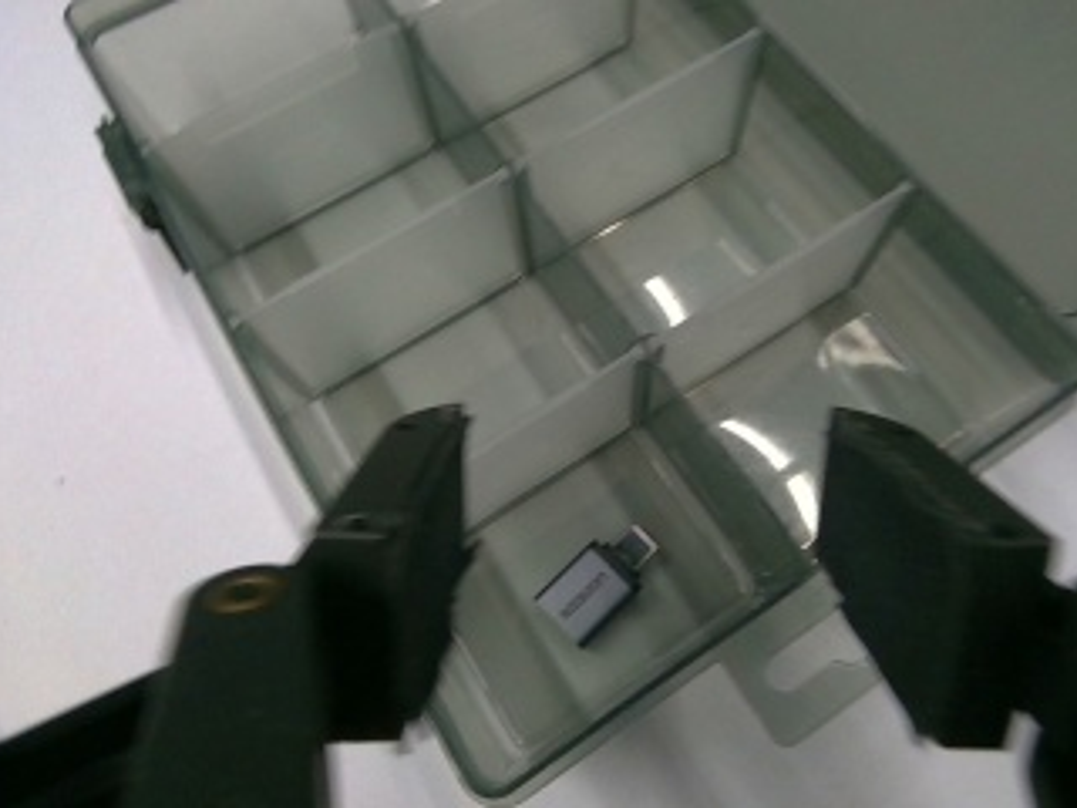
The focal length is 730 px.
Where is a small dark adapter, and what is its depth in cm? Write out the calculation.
Pixel: (594, 587)
Endpoints: (559, 622), (645, 536)
Size in pixels = √((645 - 559)² + (622 - 536)²) = 122 px
Real size ≈ 2.6 cm
Distance = focal length · real size / size in pixels = 730 · 2.6 / 122 = 15.6 cm
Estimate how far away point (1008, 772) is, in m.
0.146
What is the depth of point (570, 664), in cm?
15.5
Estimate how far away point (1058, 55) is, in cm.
20.0
